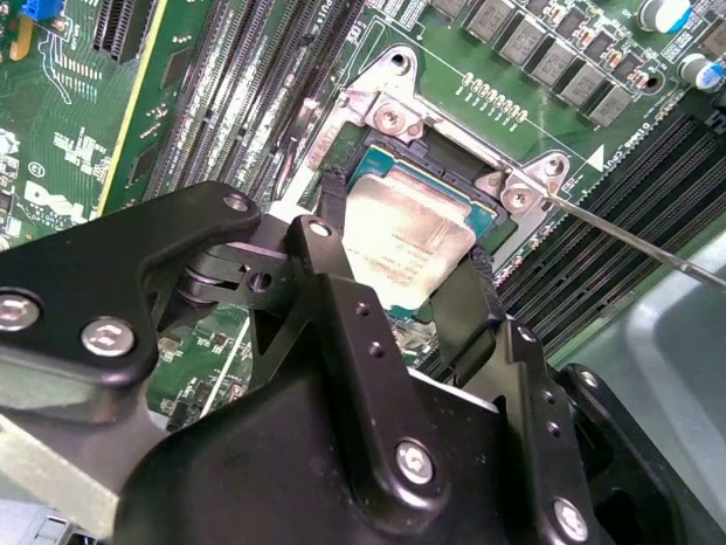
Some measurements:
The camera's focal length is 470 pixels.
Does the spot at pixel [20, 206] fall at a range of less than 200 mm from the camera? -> yep
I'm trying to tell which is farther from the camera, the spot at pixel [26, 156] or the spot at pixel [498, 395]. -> The spot at pixel [26, 156].
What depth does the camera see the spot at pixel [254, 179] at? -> About 145 mm.
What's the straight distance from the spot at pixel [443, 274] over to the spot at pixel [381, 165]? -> They're about 42 mm apart.
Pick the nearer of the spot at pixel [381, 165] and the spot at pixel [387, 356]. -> Looks like the spot at pixel [387, 356].
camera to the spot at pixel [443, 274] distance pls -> Maybe 154 mm.
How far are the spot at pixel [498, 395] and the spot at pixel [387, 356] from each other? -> Best guess: 35 mm.
